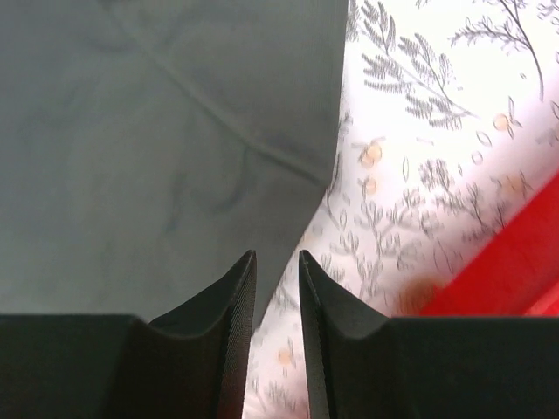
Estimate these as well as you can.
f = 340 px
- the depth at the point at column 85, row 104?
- 0.195 m
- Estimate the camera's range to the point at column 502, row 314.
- 0.160 m
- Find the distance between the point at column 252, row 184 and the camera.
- 0.207 m
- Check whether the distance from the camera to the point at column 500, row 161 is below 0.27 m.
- yes
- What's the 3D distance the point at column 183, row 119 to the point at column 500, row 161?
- 0.187 m
